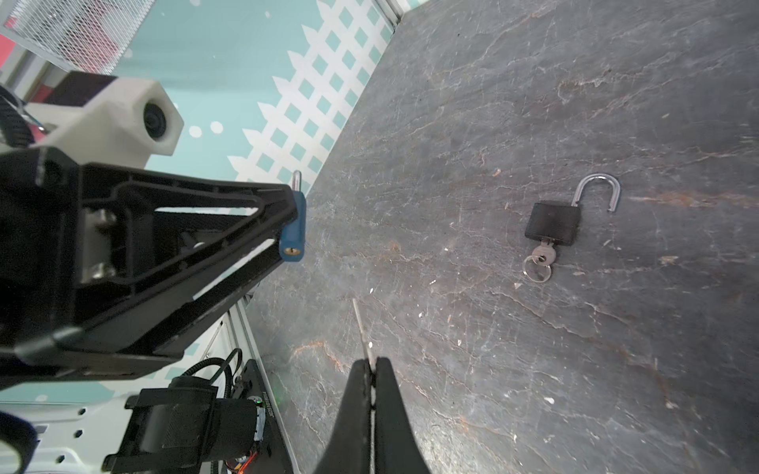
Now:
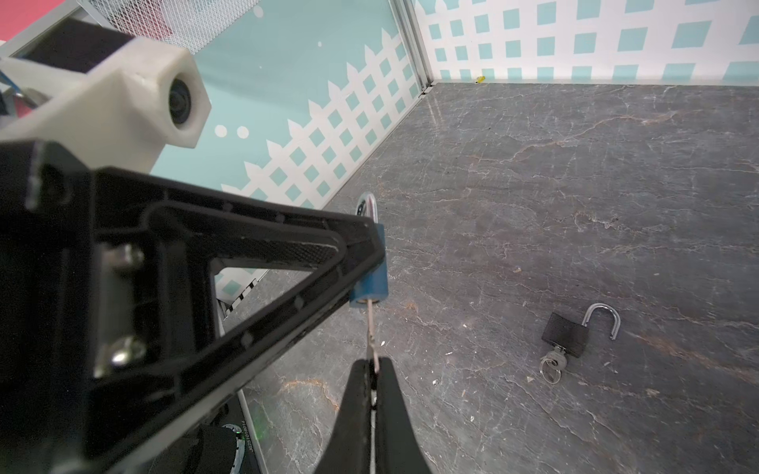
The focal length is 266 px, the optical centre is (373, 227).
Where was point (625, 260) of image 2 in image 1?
[623, 114]
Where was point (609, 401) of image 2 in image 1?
[613, 284]
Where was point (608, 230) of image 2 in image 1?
[599, 88]
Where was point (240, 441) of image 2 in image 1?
[260, 409]
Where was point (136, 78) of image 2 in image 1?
moved
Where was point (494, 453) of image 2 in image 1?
[484, 373]
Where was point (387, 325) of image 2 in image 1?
[374, 272]
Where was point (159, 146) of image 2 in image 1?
moved
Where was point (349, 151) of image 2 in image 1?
[331, 118]
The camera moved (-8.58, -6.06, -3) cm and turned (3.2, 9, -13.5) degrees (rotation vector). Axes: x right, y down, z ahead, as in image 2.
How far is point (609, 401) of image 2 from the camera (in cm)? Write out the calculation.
In image 1: (613, 284)
Lens distortion: small, but non-square pixels can throw off triangulation
Estimated depth ≈ 23.0 cm
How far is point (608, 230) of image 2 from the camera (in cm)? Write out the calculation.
In image 1: (599, 88)
Lens distortion: small, but non-square pixels can throw off triangulation
Estimated depth ≈ 30.2 cm
